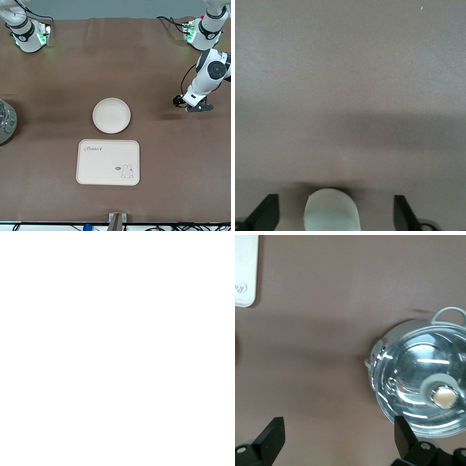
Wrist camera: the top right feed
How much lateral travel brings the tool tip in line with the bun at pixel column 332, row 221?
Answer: Left 2 millimeters
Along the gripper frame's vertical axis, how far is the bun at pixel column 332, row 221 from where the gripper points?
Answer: Down 8 millimeters
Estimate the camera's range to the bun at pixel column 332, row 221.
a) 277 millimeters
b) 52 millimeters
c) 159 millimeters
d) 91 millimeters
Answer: c)
